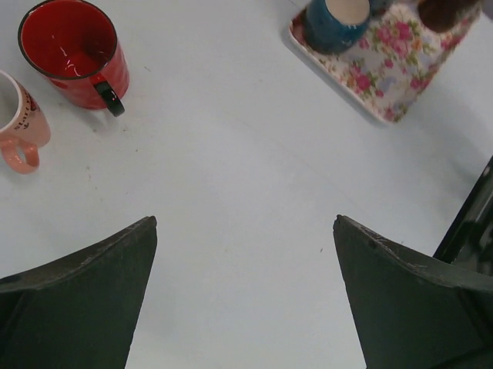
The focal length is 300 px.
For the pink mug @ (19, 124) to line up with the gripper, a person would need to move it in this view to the right.
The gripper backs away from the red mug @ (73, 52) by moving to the right.
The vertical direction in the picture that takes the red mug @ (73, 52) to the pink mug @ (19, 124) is down.
